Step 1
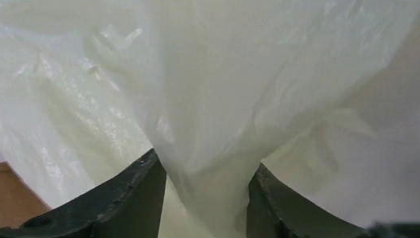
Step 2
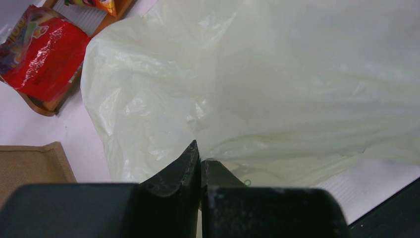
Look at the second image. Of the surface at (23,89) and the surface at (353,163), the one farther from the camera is the surface at (23,89).
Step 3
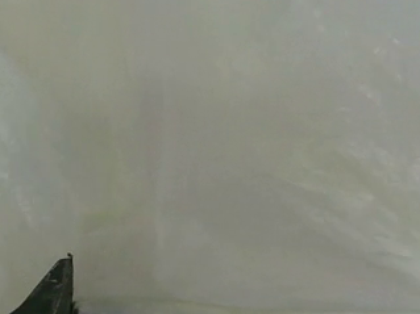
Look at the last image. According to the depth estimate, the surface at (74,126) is 28.9 centimetres from the camera.
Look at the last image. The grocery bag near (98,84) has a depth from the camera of 28.8 centimetres.
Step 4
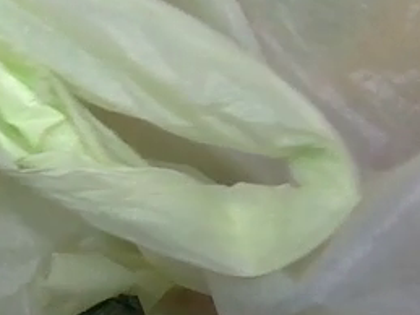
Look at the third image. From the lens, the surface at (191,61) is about 29.3 centimetres away.
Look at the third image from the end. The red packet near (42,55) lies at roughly 33.0 centimetres from the camera.
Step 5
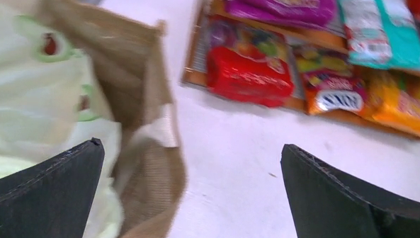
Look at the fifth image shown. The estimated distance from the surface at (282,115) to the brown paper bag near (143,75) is 33.7 centimetres.
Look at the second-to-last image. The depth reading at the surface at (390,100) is 14.2 centimetres.
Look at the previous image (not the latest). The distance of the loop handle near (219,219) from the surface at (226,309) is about 1.5 centimetres.
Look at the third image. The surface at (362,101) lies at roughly 32.0 centimetres from the camera.
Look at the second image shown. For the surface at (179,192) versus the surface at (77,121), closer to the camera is the surface at (179,192).
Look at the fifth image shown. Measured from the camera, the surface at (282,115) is 56.5 centimetres away.
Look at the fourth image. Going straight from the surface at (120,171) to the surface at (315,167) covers 3.2 centimetres.
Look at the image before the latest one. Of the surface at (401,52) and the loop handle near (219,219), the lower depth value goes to the loop handle near (219,219).
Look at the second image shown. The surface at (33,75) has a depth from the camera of 33.0 centimetres.
